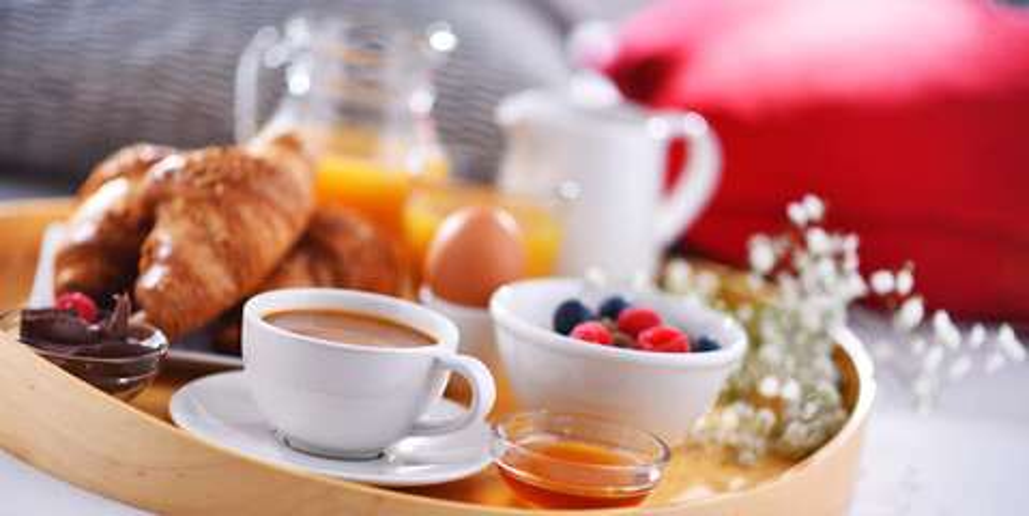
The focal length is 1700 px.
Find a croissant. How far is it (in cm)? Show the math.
Pixel: (207, 228)
Edges: (59, 293), (310, 162)
Span in pixels = √((310 - 59)² + (293 - 162)²) = 283 px
Real span ≈ 14.1 cm
Distance = focal length × real span / span in pixels = 1700 × 14.1 / 283 = 84.7 cm
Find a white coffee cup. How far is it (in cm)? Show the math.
Pixel: (355, 375)
Edges: (243, 360), (495, 396)
Span in pixels = √((495 - 243)² + (396 - 360)²) = 255 px
Real span ≈ 10.6 cm
Distance = focal length × real span / span in pixels = 1700 × 10.6 / 255 = 70.7 cm
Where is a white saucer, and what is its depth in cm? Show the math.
Pixel: (254, 439)
Edges: (168, 409), (486, 465)
Span in pixels = √((486 - 168)² + (465 - 409)²) = 323 px
Real span ≈ 14.0 cm
Distance = focal length × real span / span in pixels = 1700 × 14.0 / 323 = 73.7 cm
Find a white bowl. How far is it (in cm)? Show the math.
Pixel: (606, 366)
Edges: (497, 336), (725, 379)
Span in pixels = √((725 - 497)² + (379 - 336)²) = 232 px
Real span ≈ 10.7 cm
Distance = focal length × real span / span in pixels = 1700 × 10.7 / 232 = 78.4 cm
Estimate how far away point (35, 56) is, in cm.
134.6
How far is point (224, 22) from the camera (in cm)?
135.5
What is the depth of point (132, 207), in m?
0.866
